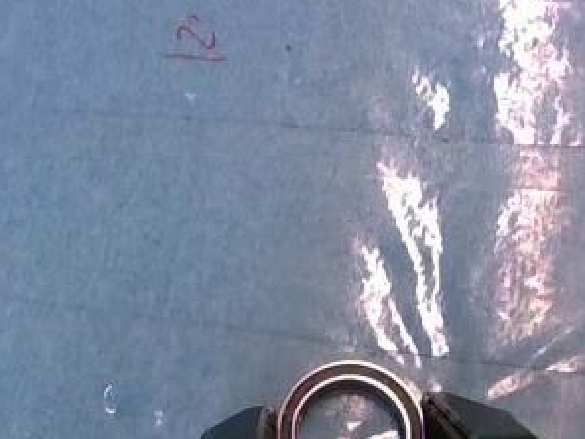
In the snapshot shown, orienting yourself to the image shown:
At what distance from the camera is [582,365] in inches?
4.10

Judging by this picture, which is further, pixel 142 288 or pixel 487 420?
pixel 142 288

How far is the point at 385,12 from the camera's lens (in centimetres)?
13.6

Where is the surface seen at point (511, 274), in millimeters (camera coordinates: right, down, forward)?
(31, 8, 112)

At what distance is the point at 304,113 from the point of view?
12.7 cm

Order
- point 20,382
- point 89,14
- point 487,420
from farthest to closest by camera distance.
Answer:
point 89,14 > point 20,382 > point 487,420

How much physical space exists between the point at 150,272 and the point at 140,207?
11 millimetres

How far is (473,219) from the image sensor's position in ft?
0.381

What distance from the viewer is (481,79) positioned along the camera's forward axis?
0.128 m

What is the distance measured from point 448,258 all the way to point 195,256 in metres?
0.037

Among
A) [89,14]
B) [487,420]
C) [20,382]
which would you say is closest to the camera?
[487,420]

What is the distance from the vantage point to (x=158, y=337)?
0.371 ft

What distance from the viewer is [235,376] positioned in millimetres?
109

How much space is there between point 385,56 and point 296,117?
0.019 meters

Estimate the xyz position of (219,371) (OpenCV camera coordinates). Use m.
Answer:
(-0.010, 0.022, 0.110)

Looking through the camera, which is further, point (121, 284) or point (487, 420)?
point (121, 284)

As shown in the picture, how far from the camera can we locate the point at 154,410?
108 millimetres

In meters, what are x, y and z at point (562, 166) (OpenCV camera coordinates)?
(0.040, -0.008, 0.118)

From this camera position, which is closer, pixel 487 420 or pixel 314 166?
pixel 487 420

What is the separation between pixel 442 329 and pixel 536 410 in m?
0.017

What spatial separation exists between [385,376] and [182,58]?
0.065m

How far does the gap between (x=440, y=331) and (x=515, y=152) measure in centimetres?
3.1

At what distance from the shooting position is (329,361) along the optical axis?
0.109m
